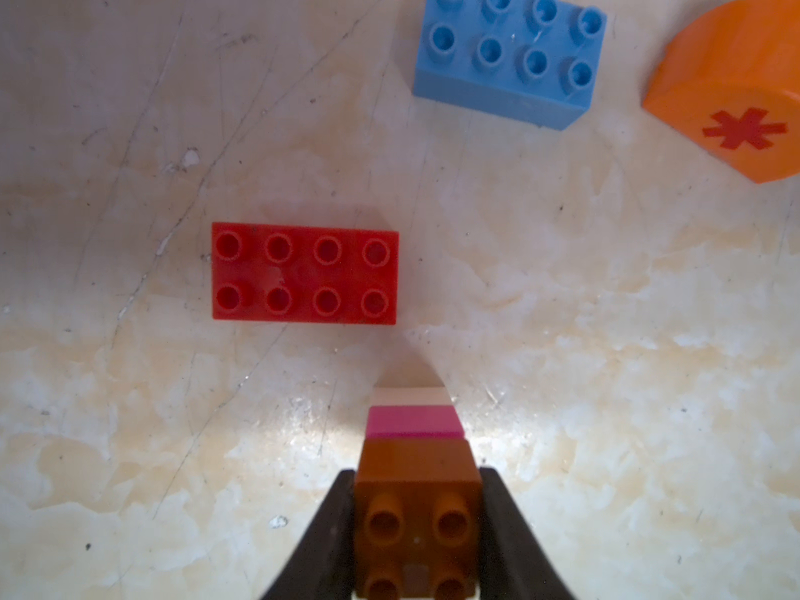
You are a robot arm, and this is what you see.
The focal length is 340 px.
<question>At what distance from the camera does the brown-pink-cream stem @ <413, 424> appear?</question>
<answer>I'd say 10.8 centimeters.</answer>
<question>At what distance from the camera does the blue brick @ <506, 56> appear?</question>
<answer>I'd say 11.8 centimeters.</answer>
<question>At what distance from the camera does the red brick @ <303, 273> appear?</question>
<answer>I'd say 11.6 centimeters.</answer>
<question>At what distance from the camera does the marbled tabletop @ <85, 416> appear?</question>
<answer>I'd say 13.4 centimeters.</answer>
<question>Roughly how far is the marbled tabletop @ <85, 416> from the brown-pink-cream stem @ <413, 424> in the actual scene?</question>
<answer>~13.3 centimeters</answer>
